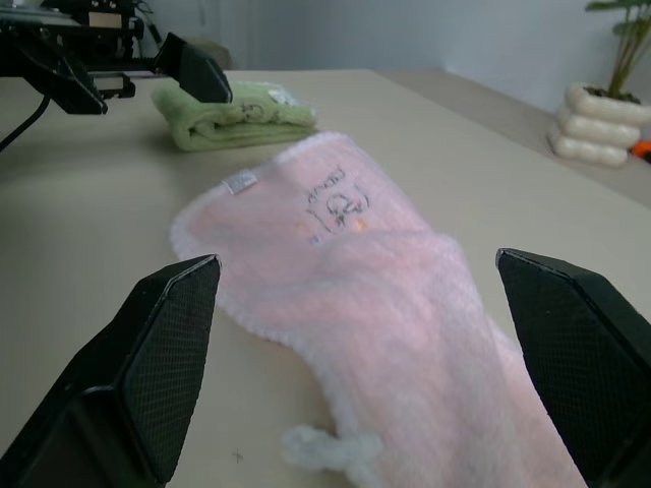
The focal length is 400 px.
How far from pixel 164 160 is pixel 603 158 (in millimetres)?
534

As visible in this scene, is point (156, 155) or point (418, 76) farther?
point (418, 76)

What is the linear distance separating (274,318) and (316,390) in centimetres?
5.0

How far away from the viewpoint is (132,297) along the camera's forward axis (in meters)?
0.07

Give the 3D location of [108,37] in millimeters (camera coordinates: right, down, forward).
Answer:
(-130, -128, 244)

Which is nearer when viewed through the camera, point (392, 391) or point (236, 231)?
point (392, 391)

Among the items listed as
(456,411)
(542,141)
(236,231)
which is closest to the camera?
(456,411)

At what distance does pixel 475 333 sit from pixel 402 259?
0.06 metres

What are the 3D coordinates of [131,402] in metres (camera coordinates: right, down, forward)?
(-0.027, 0.023, 0.058)

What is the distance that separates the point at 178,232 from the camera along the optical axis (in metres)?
0.29

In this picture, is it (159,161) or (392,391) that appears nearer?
(392,391)

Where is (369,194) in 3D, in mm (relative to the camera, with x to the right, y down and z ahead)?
(38, -38, 310)

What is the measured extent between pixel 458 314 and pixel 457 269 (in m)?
0.03

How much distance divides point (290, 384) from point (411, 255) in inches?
4.21

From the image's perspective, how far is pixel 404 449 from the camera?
17.2cm

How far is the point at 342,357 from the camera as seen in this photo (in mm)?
212

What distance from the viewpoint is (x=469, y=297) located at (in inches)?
8.77

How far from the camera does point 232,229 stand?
302mm

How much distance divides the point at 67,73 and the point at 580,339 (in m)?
0.22

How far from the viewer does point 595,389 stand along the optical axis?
6.6 cm

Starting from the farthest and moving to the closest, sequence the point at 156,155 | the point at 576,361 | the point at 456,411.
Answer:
the point at 156,155, the point at 456,411, the point at 576,361

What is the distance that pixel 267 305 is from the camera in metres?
0.24

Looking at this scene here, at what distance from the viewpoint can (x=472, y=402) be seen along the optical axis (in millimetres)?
198
